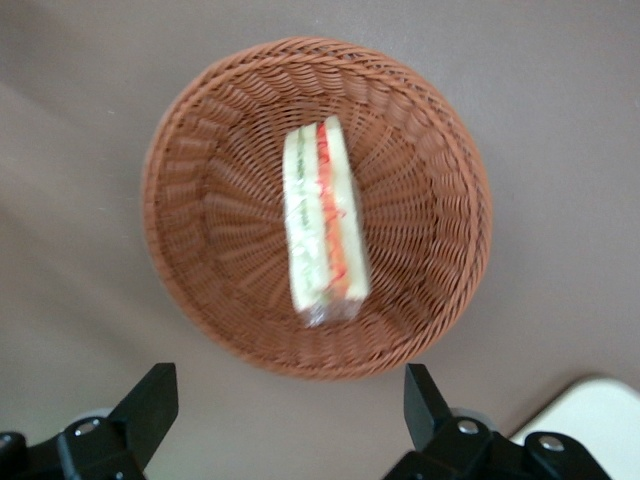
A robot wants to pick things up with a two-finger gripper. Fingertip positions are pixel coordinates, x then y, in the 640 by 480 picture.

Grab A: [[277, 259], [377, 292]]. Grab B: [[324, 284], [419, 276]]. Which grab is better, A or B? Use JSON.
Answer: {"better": "A", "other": "finger_hits_object"}

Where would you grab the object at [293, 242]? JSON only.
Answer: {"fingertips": [[283, 264], [376, 248]]}

